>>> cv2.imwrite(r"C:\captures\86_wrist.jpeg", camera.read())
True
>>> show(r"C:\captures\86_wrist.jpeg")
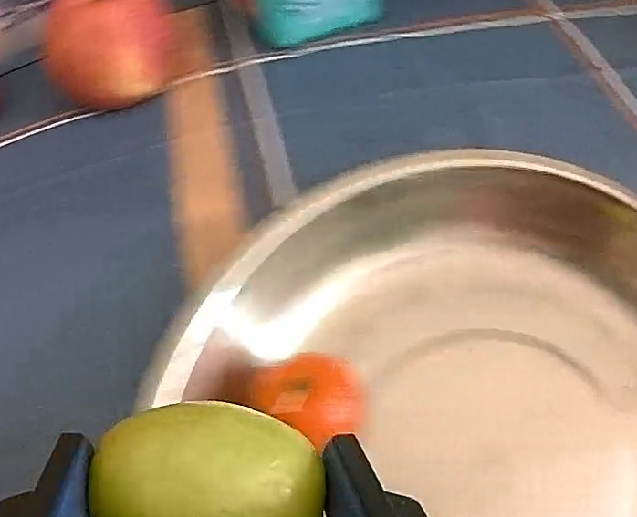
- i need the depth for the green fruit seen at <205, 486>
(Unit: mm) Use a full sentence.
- From where the picture was taken, the green fruit seen at <205, 486> is about 95 mm away.
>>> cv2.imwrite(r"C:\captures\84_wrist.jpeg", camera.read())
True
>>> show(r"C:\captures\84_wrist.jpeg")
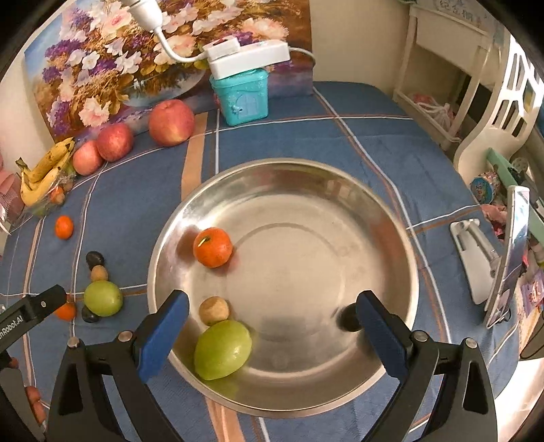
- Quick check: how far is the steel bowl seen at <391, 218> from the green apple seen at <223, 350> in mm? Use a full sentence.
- Going straight from the steel bowl seen at <391, 218> to the green apple seen at <223, 350> covers 176 mm.
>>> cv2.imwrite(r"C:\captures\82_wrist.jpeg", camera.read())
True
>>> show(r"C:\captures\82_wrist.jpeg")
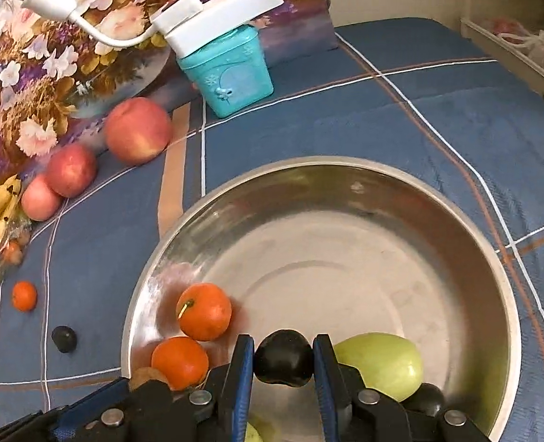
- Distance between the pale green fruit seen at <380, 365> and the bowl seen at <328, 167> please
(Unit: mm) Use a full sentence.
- The pale green fruit seen at <380, 365> and the bowl seen at <328, 167> are 120 mm apart.
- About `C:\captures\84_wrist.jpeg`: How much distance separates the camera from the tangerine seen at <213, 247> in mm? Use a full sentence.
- From where the picture was taken, the tangerine seen at <213, 247> is about 170 mm away.
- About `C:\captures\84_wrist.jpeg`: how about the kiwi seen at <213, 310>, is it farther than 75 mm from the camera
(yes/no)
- yes
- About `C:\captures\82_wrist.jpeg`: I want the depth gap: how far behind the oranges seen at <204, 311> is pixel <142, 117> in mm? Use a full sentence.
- Pixel <142, 117> is farther from the camera than the oranges seen at <204, 311> by 106 mm.
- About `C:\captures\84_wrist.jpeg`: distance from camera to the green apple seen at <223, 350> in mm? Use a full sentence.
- Seen from the camera, the green apple seen at <223, 350> lies at a depth of 126 mm.
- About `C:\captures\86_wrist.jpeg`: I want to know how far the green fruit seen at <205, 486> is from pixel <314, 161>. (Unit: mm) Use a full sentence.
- Going straight from the green fruit seen at <205, 486> to pixel <314, 161> covers 172 mm.
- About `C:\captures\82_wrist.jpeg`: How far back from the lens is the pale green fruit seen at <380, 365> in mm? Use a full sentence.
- As far as I can tell, the pale green fruit seen at <380, 365> is 107 mm from the camera.
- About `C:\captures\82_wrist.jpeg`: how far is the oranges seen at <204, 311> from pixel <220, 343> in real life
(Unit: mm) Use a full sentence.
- Going straight from pixel <220, 343> to the oranges seen at <204, 311> covers 30 mm.
